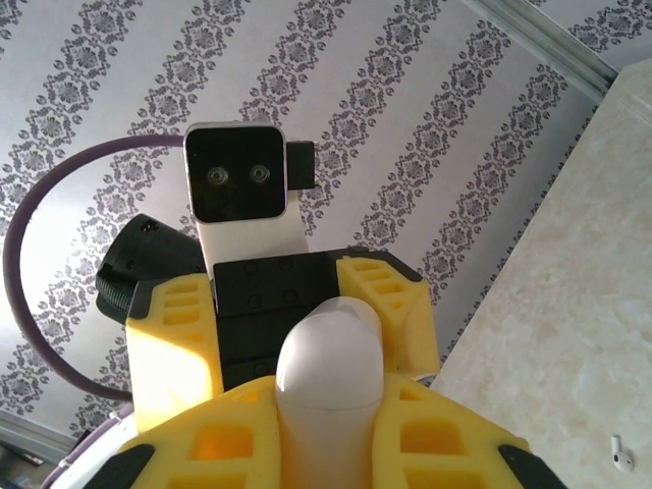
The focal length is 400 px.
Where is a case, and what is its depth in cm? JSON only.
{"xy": [328, 357], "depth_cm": 7.5}
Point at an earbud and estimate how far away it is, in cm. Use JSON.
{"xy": [618, 453], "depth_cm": 36.6}
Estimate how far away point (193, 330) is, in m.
0.12
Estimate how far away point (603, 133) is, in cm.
61.4
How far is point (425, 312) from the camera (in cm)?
13.0
